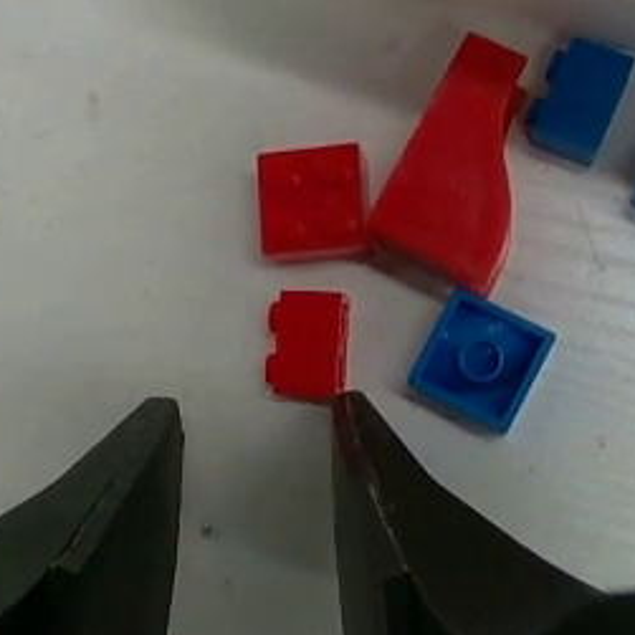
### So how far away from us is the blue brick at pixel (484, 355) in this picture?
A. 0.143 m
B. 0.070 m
A

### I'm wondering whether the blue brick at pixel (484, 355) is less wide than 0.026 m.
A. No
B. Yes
B

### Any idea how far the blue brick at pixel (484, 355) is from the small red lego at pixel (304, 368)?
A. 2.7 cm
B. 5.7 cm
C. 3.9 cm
A

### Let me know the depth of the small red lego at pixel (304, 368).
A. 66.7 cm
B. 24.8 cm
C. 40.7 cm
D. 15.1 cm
D

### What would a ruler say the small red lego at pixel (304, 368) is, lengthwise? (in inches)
0.6 in

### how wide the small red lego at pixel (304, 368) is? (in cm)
1.0 cm

